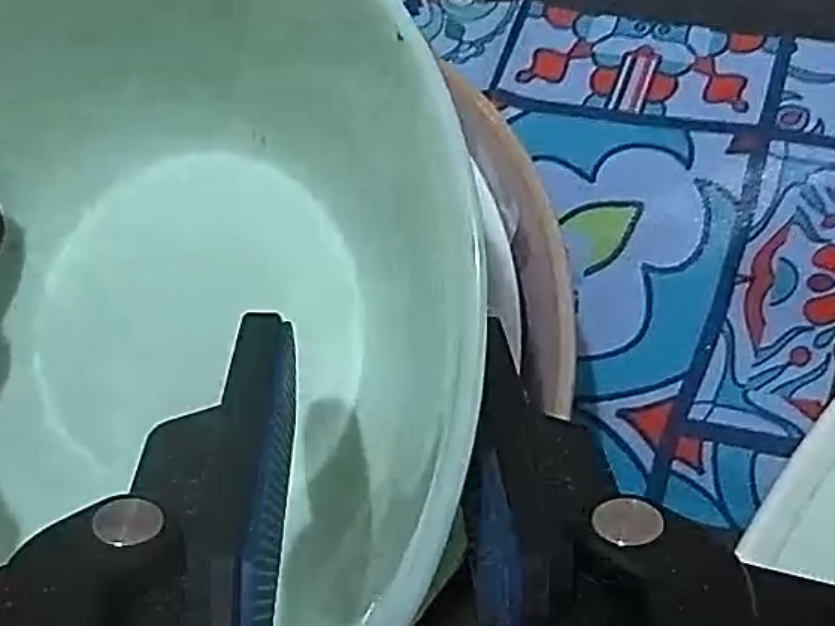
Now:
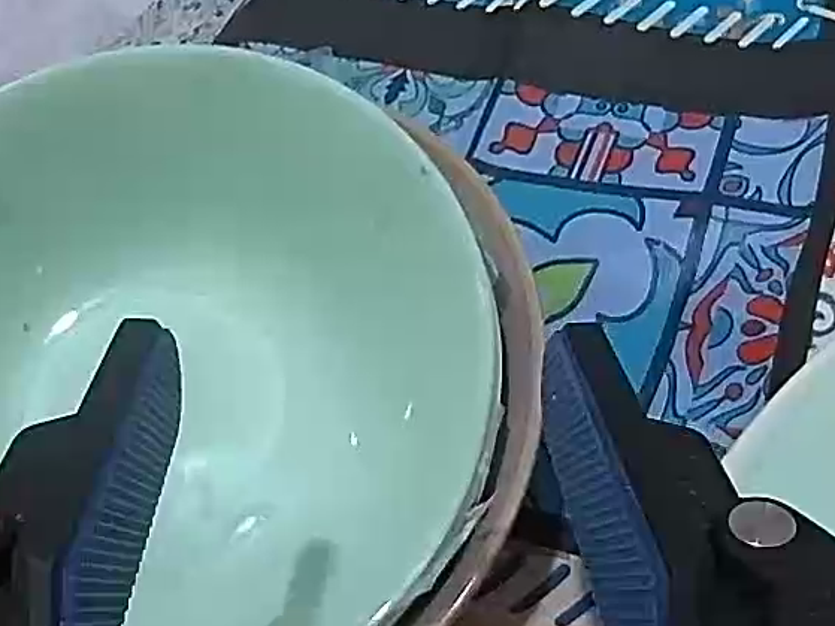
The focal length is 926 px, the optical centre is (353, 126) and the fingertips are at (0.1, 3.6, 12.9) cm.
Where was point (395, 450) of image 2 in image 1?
[425, 417]
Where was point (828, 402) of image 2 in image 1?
out of view
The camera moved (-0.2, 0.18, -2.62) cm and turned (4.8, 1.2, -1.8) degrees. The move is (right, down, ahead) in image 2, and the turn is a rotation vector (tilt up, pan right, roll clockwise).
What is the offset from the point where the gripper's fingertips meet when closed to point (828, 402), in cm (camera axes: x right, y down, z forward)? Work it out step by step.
Same point in image 1: out of view, so can't triangulate
Depth ≈ 13.8 cm
Right of the camera ≈ 8.1 cm
Down from the camera ≈ 4.7 cm
Offset = (right, down, depth) − fingertips = (8.1, 4.7, 13.8) − (0.1, 3.6, 12.9) = (8.0, 1.1, 0.9) cm
If I closed now, would that point be between the fingertips? no
